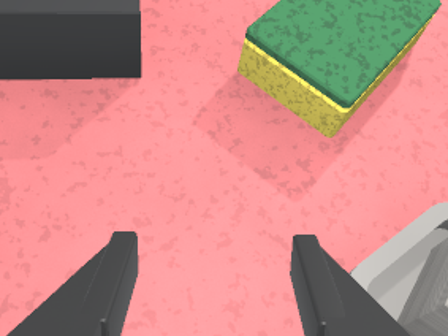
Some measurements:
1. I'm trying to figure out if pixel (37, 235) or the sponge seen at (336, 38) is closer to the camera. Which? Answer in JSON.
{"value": "pixel (37, 235)"}
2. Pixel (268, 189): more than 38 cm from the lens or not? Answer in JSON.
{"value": false}
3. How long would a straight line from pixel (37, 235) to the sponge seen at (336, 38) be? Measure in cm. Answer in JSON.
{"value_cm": 16.2}
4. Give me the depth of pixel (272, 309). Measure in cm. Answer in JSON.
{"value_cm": 20.9}
